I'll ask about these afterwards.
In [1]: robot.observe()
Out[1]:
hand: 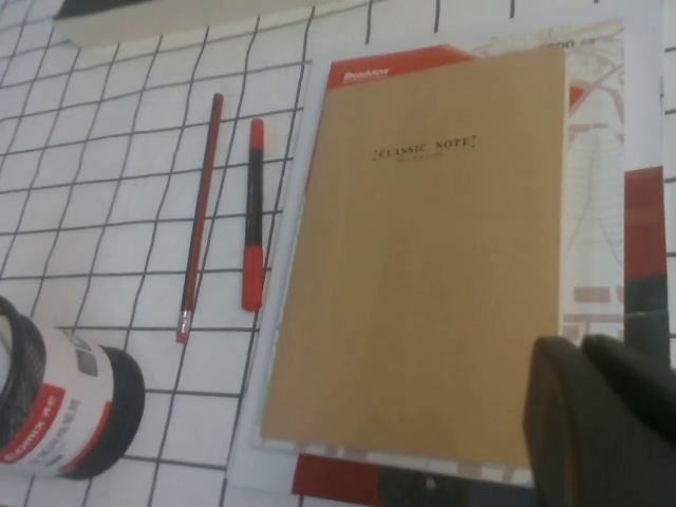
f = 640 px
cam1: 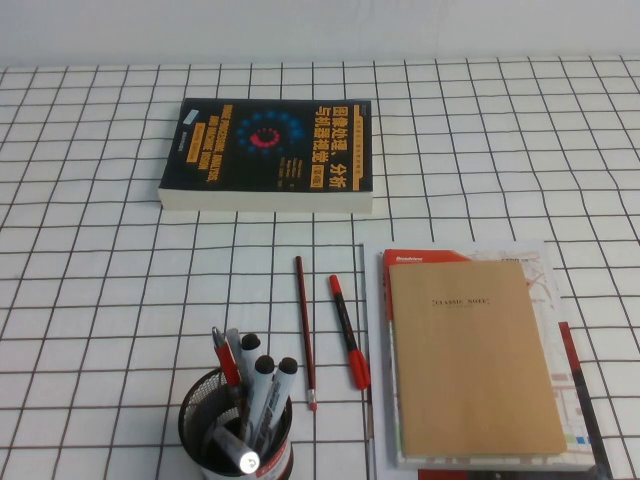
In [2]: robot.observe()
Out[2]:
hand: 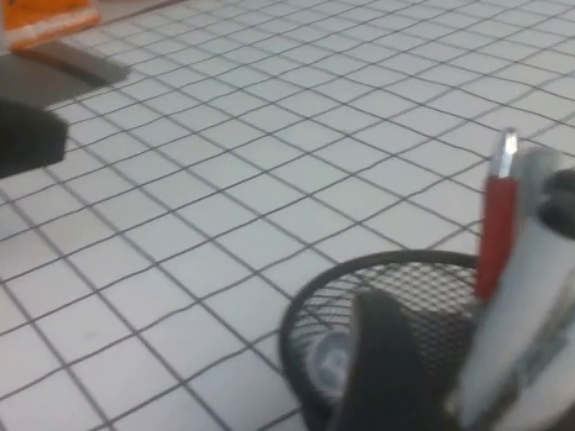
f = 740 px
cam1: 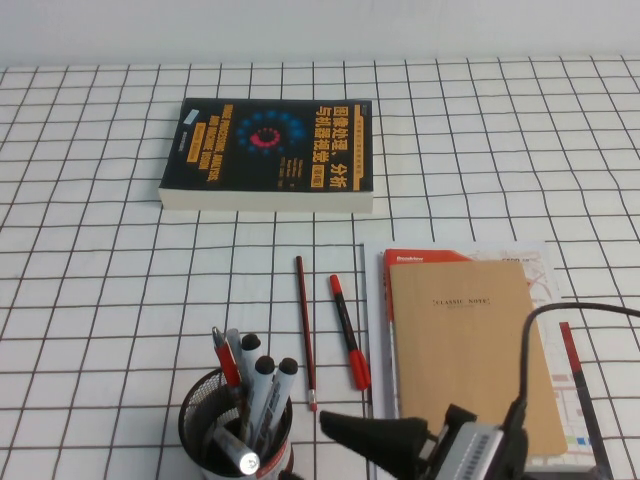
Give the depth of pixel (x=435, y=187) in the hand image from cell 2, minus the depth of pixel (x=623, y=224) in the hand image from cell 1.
0.206 m
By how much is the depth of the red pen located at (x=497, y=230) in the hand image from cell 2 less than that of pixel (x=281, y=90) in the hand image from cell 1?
0.218 m
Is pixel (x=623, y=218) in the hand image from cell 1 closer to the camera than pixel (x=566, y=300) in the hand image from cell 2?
No
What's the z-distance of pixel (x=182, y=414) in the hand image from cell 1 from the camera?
0.376 m
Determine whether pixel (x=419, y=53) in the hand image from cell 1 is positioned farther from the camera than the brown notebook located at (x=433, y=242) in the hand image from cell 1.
Yes
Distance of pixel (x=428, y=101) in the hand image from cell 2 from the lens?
0.619 m
